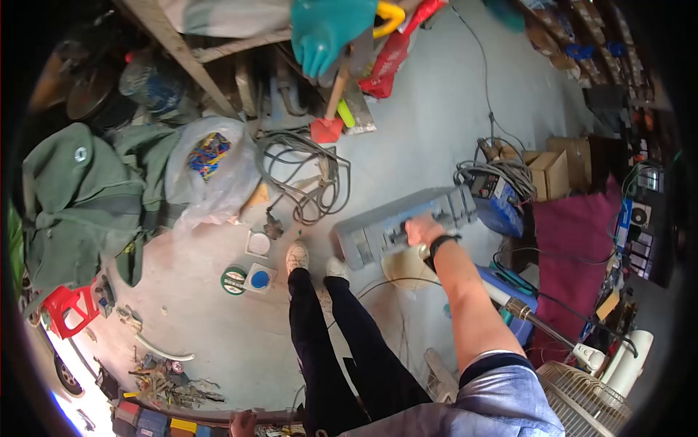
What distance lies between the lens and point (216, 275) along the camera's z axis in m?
0.781

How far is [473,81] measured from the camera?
0.956 metres

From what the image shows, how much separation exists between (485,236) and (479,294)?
1.079m

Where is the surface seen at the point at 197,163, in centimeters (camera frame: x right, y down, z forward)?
(-43.3, -15.8, 50.2)

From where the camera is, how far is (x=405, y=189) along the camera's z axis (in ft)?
3.098

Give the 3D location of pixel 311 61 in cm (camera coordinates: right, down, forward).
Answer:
(-7.2, -28.0, 31.9)

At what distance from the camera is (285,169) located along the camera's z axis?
76.9 cm

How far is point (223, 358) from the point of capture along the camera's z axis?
865mm

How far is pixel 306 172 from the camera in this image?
806mm

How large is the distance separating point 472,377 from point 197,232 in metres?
0.906

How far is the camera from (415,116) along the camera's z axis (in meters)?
0.888

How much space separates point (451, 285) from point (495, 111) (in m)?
1.241

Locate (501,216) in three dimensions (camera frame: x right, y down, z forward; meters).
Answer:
(0.693, -0.018, 0.873)

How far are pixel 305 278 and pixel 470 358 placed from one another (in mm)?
667

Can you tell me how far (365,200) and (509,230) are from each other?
753mm

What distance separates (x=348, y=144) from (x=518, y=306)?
0.804 metres

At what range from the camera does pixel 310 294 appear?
2.424ft

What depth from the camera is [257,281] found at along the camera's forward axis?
0.794 meters
